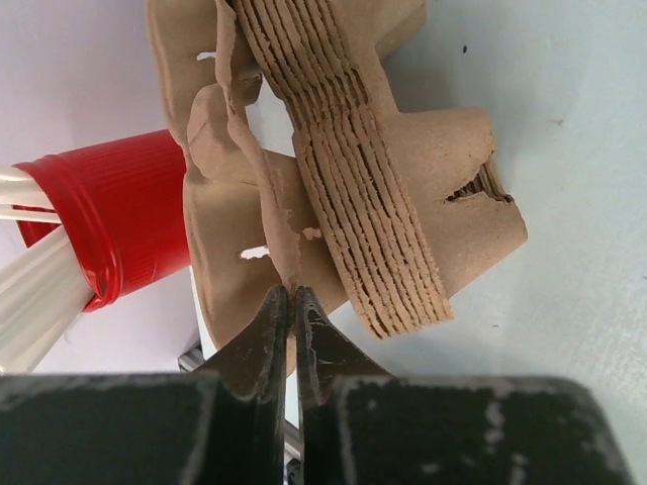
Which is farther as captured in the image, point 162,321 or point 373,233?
point 162,321

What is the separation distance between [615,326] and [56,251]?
0.292 metres

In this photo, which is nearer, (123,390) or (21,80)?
(123,390)

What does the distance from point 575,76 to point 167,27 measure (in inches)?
6.95

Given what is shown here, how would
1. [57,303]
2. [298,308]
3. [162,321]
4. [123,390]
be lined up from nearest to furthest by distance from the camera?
[123,390]
[298,308]
[57,303]
[162,321]

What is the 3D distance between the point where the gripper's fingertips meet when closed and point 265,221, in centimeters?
2.8

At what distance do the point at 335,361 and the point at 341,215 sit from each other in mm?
85

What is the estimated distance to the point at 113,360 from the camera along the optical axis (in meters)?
0.504

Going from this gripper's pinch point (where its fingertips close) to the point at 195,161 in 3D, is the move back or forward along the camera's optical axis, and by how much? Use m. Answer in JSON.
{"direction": "forward", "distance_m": 0.029}

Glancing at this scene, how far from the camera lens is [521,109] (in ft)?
0.690

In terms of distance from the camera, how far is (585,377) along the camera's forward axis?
236 mm

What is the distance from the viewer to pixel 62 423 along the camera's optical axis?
30 mm

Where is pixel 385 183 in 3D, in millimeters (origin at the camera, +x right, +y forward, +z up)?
(22, 161, 22)

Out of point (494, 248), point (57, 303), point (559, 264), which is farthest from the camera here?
point (57, 303)

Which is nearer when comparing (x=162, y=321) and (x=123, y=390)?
(x=123, y=390)

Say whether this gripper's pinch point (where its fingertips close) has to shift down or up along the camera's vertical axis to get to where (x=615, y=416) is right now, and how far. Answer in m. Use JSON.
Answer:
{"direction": "down", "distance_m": 0.072}

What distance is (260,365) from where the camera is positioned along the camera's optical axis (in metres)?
0.081

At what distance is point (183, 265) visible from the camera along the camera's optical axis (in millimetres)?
310

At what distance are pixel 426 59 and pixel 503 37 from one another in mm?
39

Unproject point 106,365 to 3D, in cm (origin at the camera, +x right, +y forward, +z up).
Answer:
(-25.9, 49.9, -14.6)

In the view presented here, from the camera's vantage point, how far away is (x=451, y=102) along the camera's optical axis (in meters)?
0.230

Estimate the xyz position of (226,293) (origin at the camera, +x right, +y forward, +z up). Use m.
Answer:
(-0.041, 0.181, -0.022)

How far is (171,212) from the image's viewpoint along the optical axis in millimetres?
279

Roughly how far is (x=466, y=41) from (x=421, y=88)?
32mm

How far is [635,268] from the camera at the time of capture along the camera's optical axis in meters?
0.204

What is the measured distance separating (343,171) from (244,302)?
69 millimetres

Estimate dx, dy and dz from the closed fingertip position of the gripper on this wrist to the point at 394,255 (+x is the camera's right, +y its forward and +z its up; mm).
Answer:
(37, 15, 14)
